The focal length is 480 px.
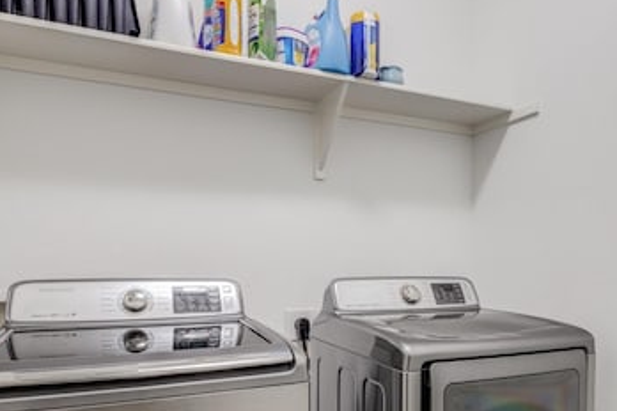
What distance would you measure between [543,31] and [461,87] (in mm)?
437

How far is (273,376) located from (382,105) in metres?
1.19

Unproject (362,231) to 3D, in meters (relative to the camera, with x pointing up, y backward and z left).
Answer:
(-0.11, -1.86, -0.22)

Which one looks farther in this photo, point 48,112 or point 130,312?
point 48,112

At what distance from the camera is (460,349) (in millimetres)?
1057

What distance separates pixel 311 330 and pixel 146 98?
0.91 m

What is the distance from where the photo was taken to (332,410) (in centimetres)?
141

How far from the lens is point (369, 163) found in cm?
190

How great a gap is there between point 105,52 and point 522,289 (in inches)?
61.4

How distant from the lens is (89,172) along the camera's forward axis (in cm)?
160

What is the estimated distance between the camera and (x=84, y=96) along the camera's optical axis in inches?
63.5

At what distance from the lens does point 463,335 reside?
1.12m

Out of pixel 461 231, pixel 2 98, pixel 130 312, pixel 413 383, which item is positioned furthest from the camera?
pixel 461 231

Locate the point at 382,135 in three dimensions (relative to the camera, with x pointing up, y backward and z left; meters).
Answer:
(0.27, -1.93, -0.31)

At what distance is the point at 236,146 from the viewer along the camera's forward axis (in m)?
1.74

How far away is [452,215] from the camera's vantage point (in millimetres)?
2007

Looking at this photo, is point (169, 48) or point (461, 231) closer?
point (169, 48)

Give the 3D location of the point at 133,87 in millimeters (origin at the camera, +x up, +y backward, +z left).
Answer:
(360, -1652, 530)

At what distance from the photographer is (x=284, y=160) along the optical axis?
179cm

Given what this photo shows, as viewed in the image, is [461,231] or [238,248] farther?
[461,231]

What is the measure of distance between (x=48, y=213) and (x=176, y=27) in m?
0.66

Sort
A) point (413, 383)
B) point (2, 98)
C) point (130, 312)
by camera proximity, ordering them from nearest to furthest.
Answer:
point (413, 383) < point (130, 312) < point (2, 98)

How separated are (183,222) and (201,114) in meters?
0.37
